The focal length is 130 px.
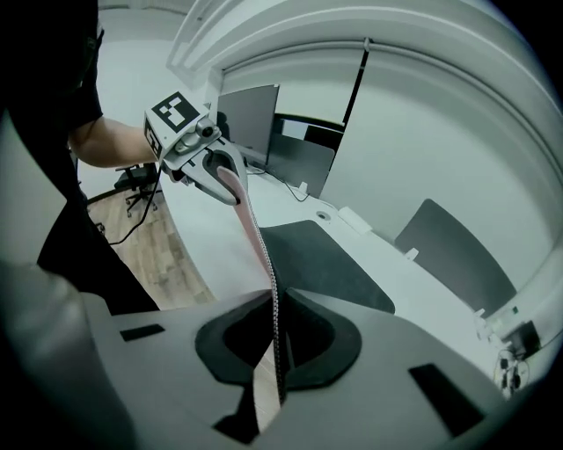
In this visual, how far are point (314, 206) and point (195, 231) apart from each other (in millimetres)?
485

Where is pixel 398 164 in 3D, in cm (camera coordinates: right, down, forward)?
(61.5, -32.0, 54.6)

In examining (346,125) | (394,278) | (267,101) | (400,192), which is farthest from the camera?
(346,125)

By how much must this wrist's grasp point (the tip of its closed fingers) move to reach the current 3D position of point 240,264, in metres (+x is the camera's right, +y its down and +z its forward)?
(-0.091, 0.040, 0.181)

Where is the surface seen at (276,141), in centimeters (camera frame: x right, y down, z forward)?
(-3.8, -46.7, 67.2)

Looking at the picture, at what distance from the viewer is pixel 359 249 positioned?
0.43 metres

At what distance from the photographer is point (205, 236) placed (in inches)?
12.75

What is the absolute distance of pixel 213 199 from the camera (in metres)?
0.46

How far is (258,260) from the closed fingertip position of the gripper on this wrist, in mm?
211

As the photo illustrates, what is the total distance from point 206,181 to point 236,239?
19.6 centimetres

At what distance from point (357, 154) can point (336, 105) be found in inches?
13.68

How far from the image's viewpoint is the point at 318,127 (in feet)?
2.57

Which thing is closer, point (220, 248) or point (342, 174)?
point (220, 248)

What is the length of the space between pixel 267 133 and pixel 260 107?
13.7 cm

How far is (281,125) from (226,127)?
0.53 metres

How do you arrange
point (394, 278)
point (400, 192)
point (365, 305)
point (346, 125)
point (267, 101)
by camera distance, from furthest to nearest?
point (346, 125) > point (400, 192) > point (267, 101) > point (394, 278) > point (365, 305)

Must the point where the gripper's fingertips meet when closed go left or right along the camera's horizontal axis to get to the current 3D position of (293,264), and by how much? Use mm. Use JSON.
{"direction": "right", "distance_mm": 32}

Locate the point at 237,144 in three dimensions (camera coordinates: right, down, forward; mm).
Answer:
(-269, -471, 693)

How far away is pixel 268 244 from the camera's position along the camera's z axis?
1.170 ft

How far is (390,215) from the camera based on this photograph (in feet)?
2.17

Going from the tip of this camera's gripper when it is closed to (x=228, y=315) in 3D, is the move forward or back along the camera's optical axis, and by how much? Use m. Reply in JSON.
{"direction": "back", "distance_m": 0.049}

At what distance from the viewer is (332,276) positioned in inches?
12.41

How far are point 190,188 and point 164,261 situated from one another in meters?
0.90

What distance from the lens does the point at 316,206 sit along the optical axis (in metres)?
0.60

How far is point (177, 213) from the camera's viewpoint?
0.36m

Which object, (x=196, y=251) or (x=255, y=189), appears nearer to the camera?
(x=196, y=251)

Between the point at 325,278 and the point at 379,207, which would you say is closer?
the point at 325,278
